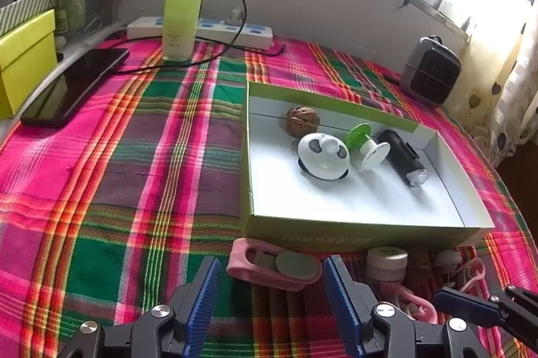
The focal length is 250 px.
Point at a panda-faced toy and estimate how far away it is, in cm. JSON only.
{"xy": [323, 155], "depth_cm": 19.6}
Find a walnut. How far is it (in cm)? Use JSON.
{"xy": [302, 118], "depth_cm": 21.2}
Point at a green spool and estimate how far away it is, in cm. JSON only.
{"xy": [358, 142], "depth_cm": 21.7}
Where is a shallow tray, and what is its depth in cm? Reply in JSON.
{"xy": [354, 234], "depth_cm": 14.3}
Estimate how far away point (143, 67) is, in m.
0.249
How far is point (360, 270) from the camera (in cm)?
16.0
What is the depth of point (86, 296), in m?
0.106
